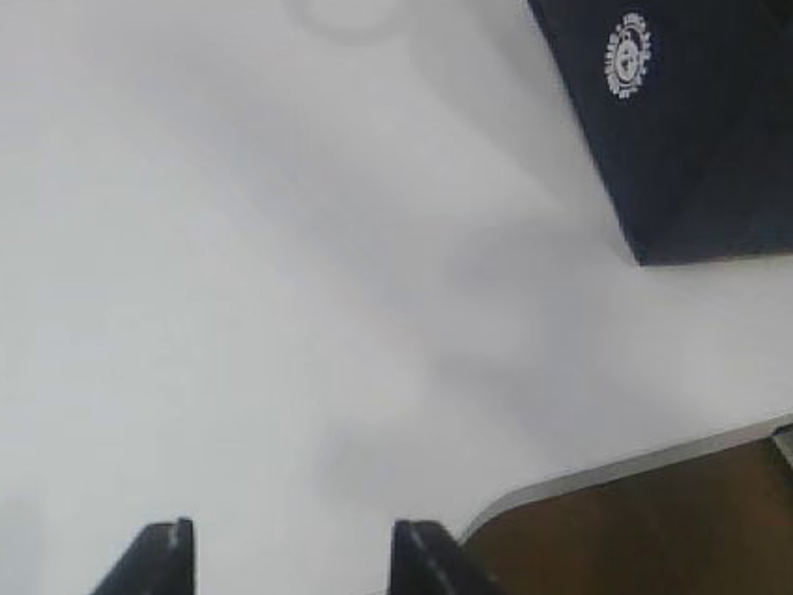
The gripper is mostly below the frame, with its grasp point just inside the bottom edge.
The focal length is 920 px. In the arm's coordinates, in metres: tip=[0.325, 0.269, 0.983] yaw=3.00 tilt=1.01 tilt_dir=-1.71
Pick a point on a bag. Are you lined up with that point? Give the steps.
Bag: at (750, 124)
Going straight down, the gripper lands: below the image
Gap right in the image ≈ 0.175 m
Gap up in the image ≈ 0.230 m
Image right, in the arm's axes = (cos(yaw), sin(yaw)) = (cos(3.00), sin(3.00)) = (-0.990, 0.141)
Image up, in the arm's axes = (-sin(yaw), cos(yaw)) = (-0.141, -0.990)
Move = gap right × image right + gap up × image up = 0.175 × (-0.990, 0.141) + 0.230 × (-0.141, -0.990) = (-0.206, -0.203) m
Goal = tip + move = (0.325, 0.269) + (-0.206, -0.203) = (0.119, 0.066) m
Length of the move = √((-0.206)² + (-0.203)²) = 0.289 m
Lined up (within 0.02 m)? 0.289 ≥ 0.02, so no
